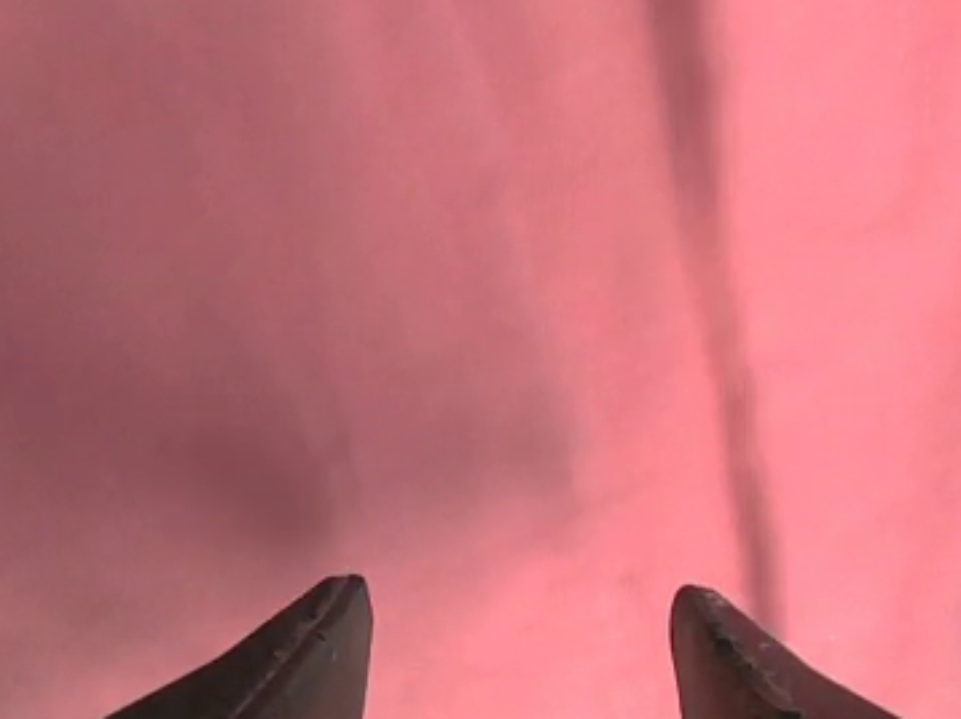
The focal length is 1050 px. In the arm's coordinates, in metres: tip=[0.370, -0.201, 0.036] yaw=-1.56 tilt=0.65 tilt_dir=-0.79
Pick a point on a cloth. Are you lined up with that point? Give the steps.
Cloth: pixel (548, 226)
Going straight down, the gripper lands at: (440, 535)
Gap right in the picture: about 0.019 m
Gap up in the picture: about 0.048 m
Picture right, in the arm's axes = (cos(yaw), sin(yaw)) = (cos(-1.56), sin(-1.56)) = (0.011, -1.000)
Picture up, in the arm's axes = (-sin(yaw), cos(yaw)) = (1.000, 0.011)
Move = gap right * picture right + gap up * picture up = 0.019 * (0.011, -1.000) + 0.048 * (1.000, 0.011) = (0.048, -0.018) m
Target = tip + move = (0.370, -0.201) + (0.048, -0.018) = (0.418, -0.219) m
Distance to move = sqrt(0.048^2 + (-0.018)^2) = 0.051 m
Lined up (within 0.02 m)? 0.051 >= 0.02, so no
